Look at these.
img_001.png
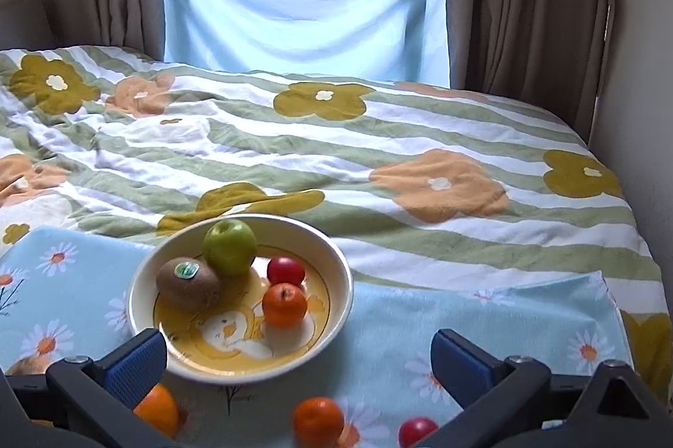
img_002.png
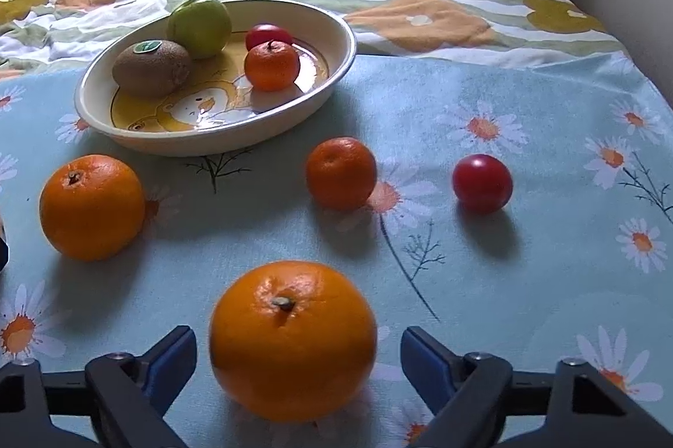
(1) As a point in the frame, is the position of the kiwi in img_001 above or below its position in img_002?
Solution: Below
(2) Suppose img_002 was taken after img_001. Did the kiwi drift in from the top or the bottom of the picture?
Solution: The bottom
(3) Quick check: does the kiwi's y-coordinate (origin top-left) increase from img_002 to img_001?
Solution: Yes
